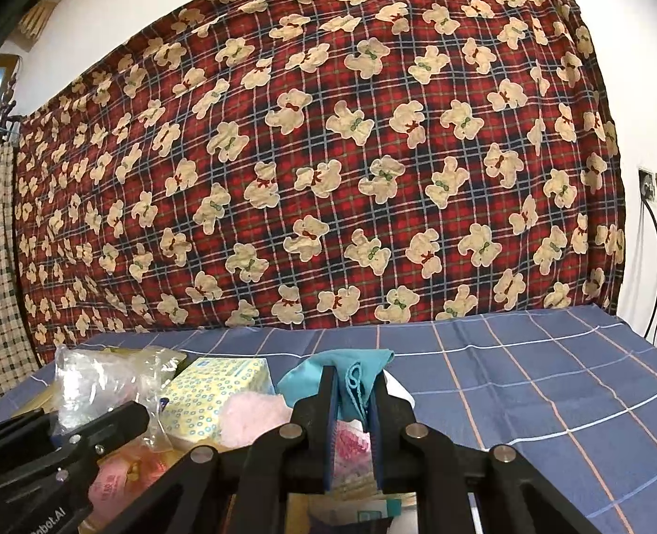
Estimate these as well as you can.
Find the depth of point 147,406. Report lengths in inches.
Its depth is about 4.6in.

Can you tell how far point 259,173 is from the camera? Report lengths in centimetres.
Point 259,173 sits about 43.1cm away.

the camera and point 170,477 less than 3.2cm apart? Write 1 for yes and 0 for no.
0

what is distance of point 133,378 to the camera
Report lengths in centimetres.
Roughly 11.9cm.

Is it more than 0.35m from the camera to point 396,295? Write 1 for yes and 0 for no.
1

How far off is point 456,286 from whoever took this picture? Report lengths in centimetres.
Around 44.4cm.

